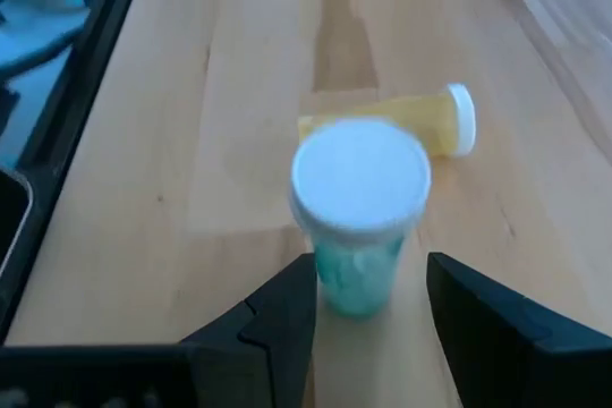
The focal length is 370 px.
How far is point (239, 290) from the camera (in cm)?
12.0
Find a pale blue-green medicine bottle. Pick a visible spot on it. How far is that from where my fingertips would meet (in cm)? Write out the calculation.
Where the fingertips would meet: at (378, 266), depth ≈ 10.9 cm
Pale blue-green medicine bottle: at (362, 168), depth ≈ 6.7 cm
Ahead = object depth - fingertip depth = 6.7 - 10.9 = -4.2 cm
Right of the fingertips ≈ -0.7 cm
Down from the fingertips ≈ -2.5 cm
Total distance = sqrt(ahead^2 + right^2 + down^2) = sqrt((-4.2)^2 + (-0.7)^2 + (-2.5)^2) = 4.9 cm
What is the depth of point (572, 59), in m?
0.183
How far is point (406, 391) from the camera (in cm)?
10.4
